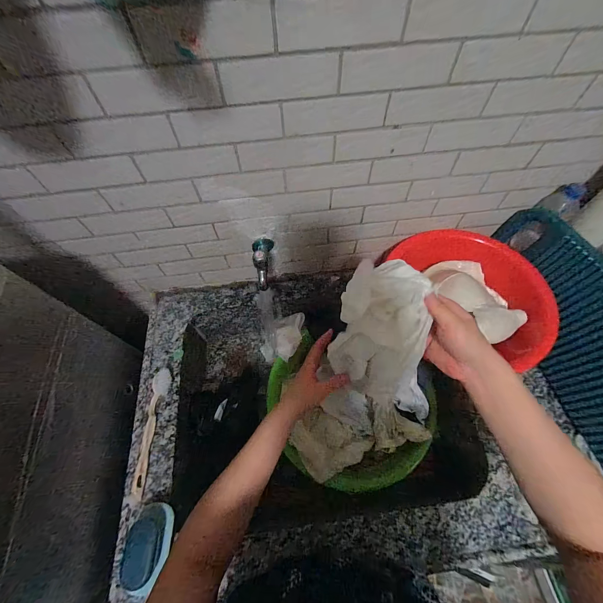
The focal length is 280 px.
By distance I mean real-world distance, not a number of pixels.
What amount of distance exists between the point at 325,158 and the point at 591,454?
0.71m

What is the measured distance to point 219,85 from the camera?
352 millimetres

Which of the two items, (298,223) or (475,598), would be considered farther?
(475,598)

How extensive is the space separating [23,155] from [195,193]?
0.23 m

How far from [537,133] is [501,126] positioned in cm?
7.7

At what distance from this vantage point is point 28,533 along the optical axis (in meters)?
0.40

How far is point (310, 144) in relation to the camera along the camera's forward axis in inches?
17.16

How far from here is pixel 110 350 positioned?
0.60 m

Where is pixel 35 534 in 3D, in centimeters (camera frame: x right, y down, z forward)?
(-38.0, 33.2, 40.7)

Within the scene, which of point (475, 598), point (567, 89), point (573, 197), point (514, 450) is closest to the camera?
point (514, 450)

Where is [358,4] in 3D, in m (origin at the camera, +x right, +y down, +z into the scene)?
(0.062, -0.322, 0.309)

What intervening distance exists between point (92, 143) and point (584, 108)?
2.413ft

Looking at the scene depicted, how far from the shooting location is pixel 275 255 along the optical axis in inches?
25.62

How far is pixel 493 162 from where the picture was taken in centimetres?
50.8

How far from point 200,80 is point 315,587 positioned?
700 millimetres

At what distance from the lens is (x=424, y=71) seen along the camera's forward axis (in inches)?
14.50

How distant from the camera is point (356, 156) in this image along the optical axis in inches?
18.26

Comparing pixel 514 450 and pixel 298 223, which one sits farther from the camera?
pixel 298 223

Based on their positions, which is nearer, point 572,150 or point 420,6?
point 420,6

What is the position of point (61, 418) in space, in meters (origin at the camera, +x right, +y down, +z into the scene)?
(-0.380, 0.184, 0.450)

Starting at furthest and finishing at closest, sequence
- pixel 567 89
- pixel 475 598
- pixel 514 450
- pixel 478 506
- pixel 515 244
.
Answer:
pixel 475 598
pixel 515 244
pixel 478 506
pixel 567 89
pixel 514 450

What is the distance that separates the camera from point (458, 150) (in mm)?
477

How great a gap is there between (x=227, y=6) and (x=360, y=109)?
7.72 inches
